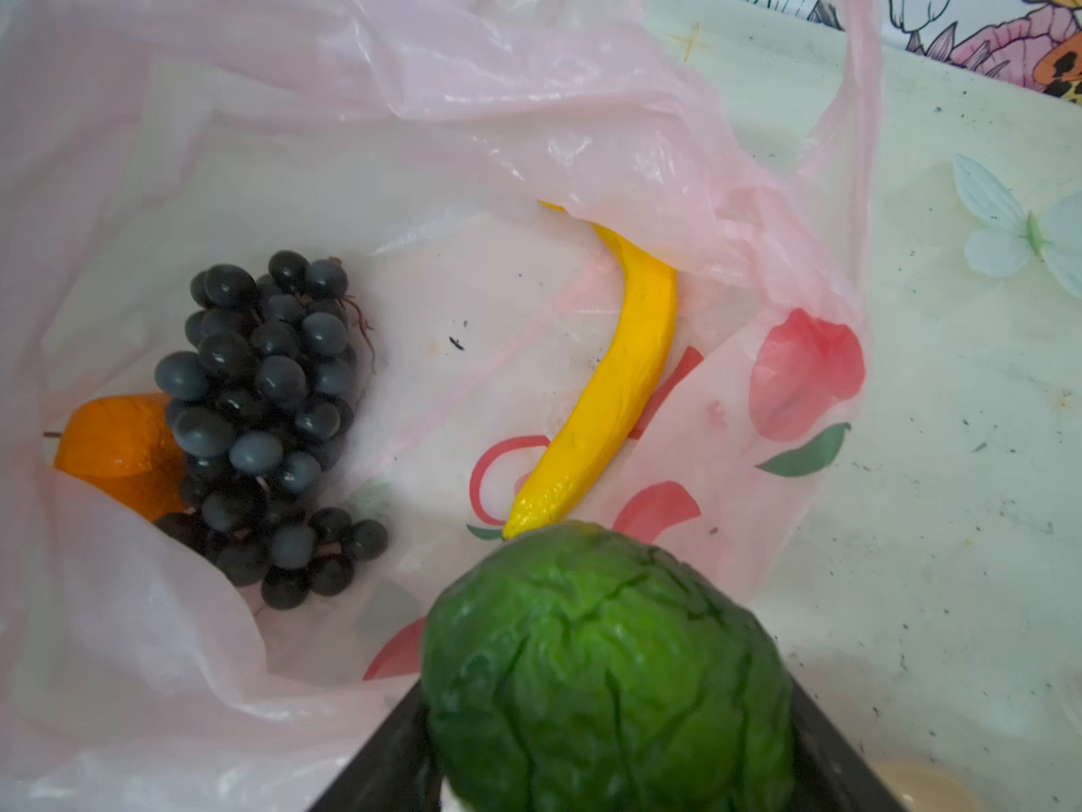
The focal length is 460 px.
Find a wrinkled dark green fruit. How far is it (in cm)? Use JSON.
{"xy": [602, 668], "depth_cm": 6.4}
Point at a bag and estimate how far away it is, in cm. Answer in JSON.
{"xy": [460, 106], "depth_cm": 14.0}
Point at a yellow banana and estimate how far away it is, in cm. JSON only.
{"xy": [623, 373], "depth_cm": 22.0}
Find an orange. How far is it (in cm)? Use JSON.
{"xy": [119, 451], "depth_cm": 18.3}
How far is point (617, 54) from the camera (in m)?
0.135
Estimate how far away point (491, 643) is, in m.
0.068
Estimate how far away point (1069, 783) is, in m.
0.210
